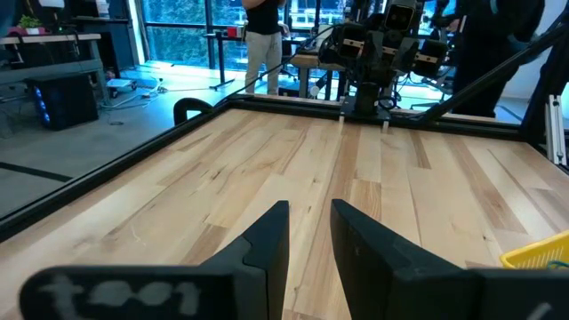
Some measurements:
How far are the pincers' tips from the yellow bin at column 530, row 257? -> 24.9cm
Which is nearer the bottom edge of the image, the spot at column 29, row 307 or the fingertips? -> the spot at column 29, row 307
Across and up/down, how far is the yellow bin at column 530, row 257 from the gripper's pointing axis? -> 19.9cm to the right, 10.5cm down
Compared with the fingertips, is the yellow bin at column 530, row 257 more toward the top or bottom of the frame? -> bottom
